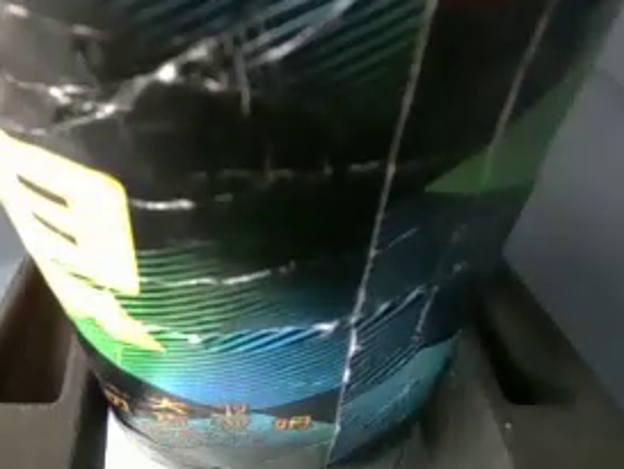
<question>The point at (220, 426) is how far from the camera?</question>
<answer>About 8.4 cm.</answer>
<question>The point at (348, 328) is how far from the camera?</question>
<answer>About 6.9 cm.</answer>
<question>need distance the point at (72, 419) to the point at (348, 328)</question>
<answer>About 3.3 cm.</answer>
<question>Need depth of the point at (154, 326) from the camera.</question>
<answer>About 6.7 cm.</answer>
